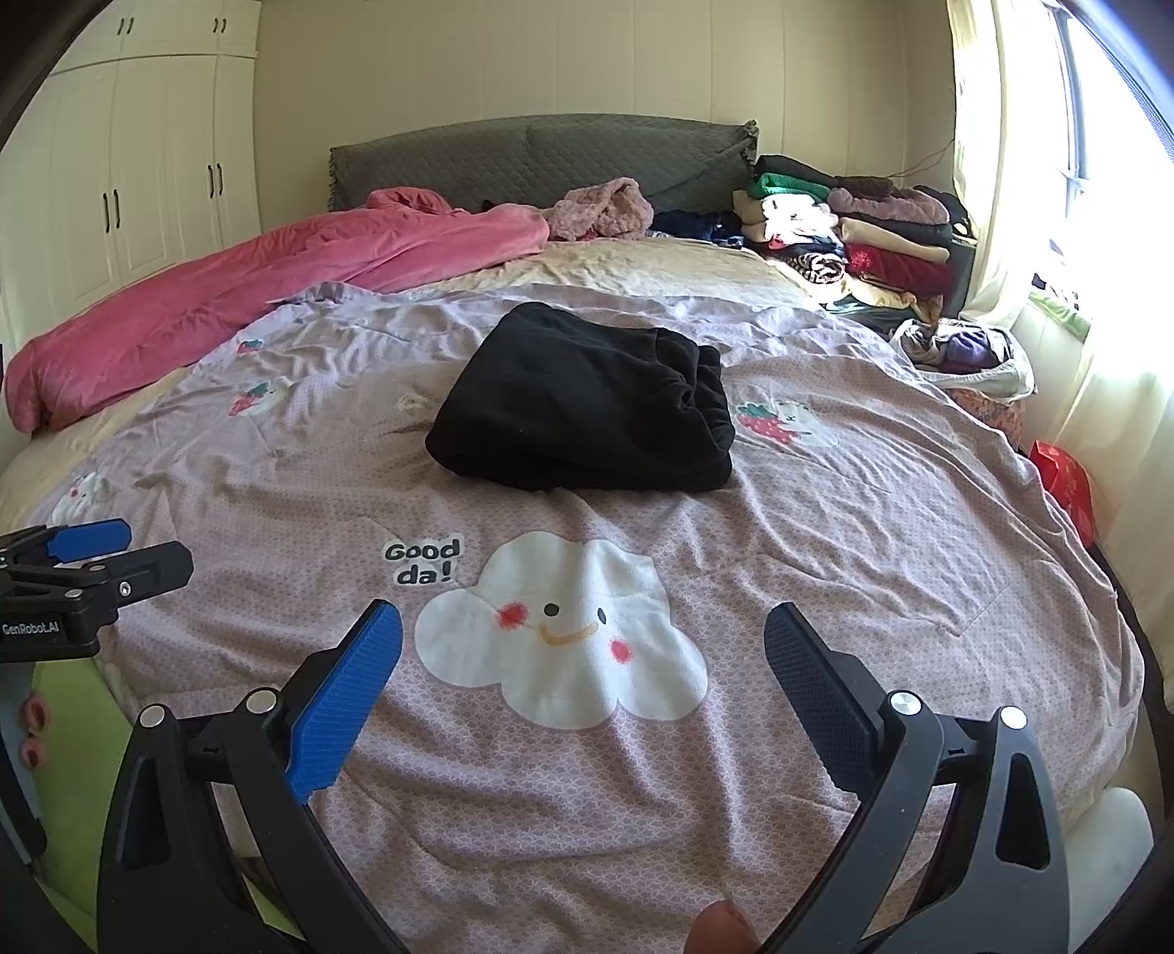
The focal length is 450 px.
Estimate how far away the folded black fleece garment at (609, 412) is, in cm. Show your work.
Real span: about 19.4 cm
Opposite edges: (456, 380), (734, 438)
Apparent span = sqrt((734 - 456)^2 + (438 - 380)^2) = 284 px
Distance from the camera = focal length * real span / apparent span = 450 * 19.4 / 284 = 30.7 cm
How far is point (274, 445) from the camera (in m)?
0.345
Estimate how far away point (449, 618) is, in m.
0.214
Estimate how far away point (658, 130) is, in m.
1.621
